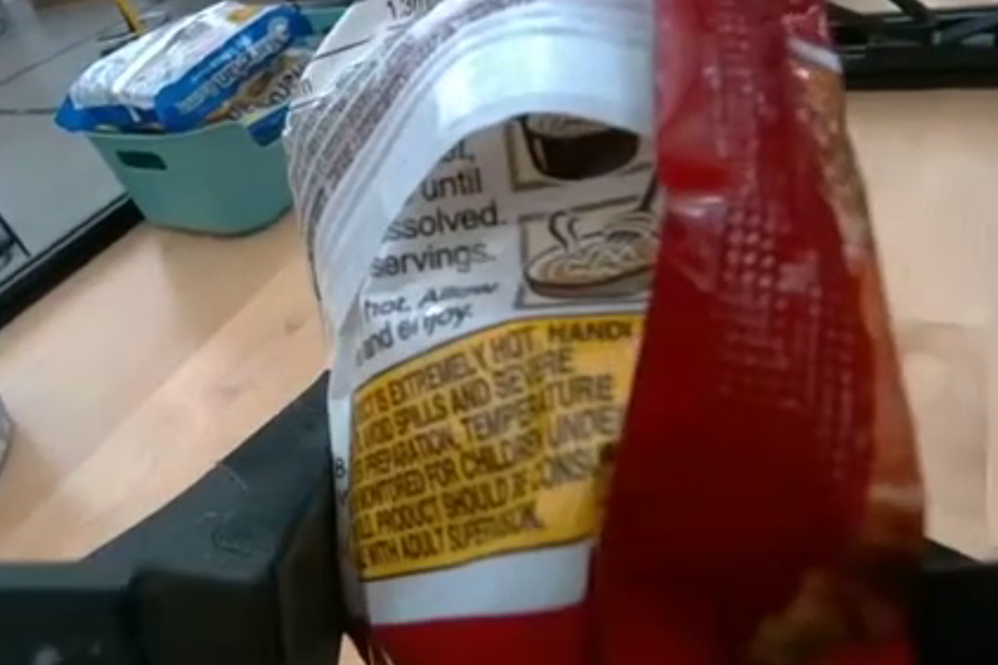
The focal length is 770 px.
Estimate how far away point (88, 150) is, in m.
3.46
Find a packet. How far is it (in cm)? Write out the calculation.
Pixel: (538, 69)
Edges: (322, 309), (866, 237)
Size in pixels = √((866 - 322)² + (309 - 237)²) = 549 px
Physical size ≈ 5.1 cm
Depth = focal length × physical size / size in pixels = 770 × 5.1 / 549 = 7.2 cm
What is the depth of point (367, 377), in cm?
7.6
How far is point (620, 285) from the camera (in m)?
0.07
